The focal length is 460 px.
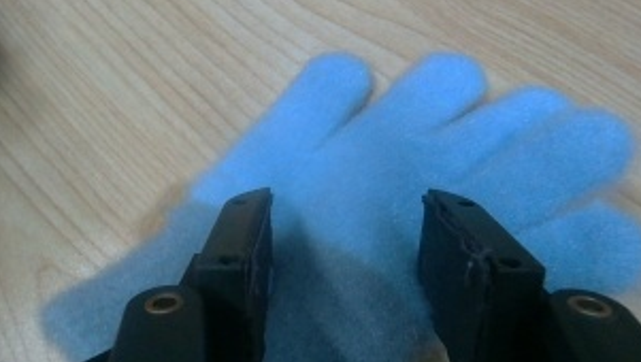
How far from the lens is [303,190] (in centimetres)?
10.0

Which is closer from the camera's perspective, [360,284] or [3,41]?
[360,284]

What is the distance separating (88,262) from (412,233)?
0.082 m

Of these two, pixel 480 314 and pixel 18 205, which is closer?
pixel 480 314

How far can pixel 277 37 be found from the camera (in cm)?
14.7

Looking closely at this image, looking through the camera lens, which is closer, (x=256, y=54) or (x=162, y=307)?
(x=162, y=307)

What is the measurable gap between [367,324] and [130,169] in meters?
0.081

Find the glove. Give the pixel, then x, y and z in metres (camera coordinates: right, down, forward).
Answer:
(426, 167), at (0.023, -0.003, 0.104)

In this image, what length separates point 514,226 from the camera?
9.5 cm

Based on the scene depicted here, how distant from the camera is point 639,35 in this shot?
0.142 metres

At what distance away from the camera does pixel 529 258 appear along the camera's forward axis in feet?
0.236

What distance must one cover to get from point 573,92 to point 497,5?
0.037 m

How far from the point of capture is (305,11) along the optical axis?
0.151 m

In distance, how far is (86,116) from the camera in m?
0.137

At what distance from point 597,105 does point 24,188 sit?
0.162 metres

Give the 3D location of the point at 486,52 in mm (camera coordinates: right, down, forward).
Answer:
(49, -38, 142)

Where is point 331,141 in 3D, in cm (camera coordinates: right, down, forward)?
(0.2, -0.9, 10.9)

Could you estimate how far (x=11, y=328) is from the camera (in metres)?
0.109
